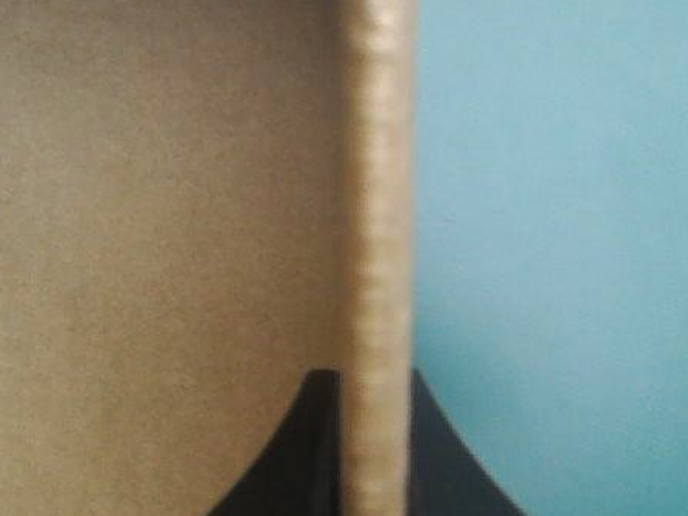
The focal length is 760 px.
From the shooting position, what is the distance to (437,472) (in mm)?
89

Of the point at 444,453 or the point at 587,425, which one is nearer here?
the point at 444,453

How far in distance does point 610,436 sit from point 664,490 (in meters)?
0.021

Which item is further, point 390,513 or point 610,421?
point 610,421

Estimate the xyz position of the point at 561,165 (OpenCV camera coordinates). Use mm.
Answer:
(62, -26, 215)

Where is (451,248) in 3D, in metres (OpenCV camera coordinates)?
(0.030, -0.003, 0.214)

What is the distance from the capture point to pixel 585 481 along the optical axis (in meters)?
0.213

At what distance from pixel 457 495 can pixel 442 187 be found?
13.9cm

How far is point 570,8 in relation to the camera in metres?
0.216

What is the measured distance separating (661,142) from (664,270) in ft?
0.120

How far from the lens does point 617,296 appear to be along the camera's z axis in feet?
0.708

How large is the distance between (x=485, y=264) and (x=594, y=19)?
78mm

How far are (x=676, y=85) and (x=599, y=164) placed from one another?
0.033m

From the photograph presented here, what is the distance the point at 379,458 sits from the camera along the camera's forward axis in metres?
0.074

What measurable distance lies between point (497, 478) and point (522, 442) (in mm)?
12

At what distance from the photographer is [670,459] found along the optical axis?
0.215 m

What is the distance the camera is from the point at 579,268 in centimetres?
21.4

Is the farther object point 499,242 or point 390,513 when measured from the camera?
point 499,242

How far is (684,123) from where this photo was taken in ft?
0.713

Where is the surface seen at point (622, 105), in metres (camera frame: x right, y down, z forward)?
(0.080, -0.044, 0.217)

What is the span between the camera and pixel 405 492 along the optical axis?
0.267ft
